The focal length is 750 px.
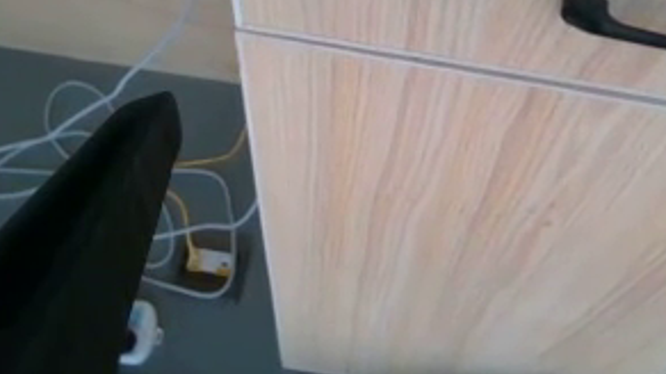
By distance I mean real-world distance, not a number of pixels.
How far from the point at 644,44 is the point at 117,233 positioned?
0.971 ft

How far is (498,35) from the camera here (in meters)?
0.38

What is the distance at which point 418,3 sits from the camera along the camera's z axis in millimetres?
365

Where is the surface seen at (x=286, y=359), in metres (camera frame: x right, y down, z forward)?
(-0.055, 0.212, 0.978)

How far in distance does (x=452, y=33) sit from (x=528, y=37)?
38 millimetres

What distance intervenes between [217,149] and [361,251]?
581 mm

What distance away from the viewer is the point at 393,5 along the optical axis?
0.37m

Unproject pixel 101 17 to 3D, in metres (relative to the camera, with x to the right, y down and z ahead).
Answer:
(-0.335, -0.250, 1.150)

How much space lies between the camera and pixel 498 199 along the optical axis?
1.724ft

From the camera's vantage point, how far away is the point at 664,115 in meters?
0.41

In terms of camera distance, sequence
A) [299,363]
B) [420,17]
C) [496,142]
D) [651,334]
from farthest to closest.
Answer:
[299,363] > [651,334] > [496,142] > [420,17]

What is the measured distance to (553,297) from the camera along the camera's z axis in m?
0.67

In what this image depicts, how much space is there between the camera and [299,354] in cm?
94.6

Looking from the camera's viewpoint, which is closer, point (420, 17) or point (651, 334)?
point (420, 17)

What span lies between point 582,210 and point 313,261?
0.824 ft

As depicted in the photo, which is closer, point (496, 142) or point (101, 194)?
point (101, 194)

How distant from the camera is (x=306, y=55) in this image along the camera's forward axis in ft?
1.37

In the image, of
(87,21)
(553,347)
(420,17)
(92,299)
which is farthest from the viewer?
(87,21)

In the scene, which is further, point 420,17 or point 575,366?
point 575,366

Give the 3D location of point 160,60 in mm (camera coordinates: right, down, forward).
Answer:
(-263, -198, 1212)

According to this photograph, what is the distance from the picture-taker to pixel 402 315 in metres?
0.77

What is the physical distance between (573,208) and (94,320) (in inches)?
18.20

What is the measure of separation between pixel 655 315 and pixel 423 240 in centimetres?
24.0
